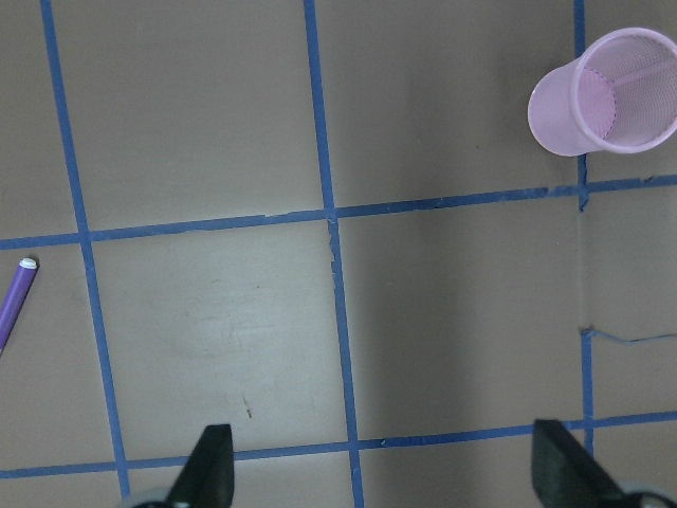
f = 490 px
**Question:** please estimate depth for the point at (420, 286)
Measure in cm.
**Answer:** 48.4 centimetres

**Question:** So is the point at (551, 441) further from the camera than 20 centimetres, would you say? Return a boolean.
**Answer:** false

**Question:** Depth of the point at (102, 58) from the viewer? Measure in cm.
**Answer:** 45.6 centimetres

**Question:** Give me the range from the camera to the point at (553, 350). Measure in cm.
**Answer:** 49.2 centimetres

**Question:** Taking depth into account, what's the distance between the point at (553, 350) and the point at (93, 181)? Measure in cm.
**Answer:** 48.1 centimetres

**Question:** Let me know the depth of the point at (633, 406). Measure in cm.
**Answer:** 49.9 centimetres

**Question:** Give the depth of the point at (328, 198) relative to the camera. Measure in cm.
**Answer:** 47.3 centimetres

**Question:** What's the length of the vector from the point at (633, 406) to the point at (551, 441)? Measure in cm.
**Answer:** 45.2 centimetres

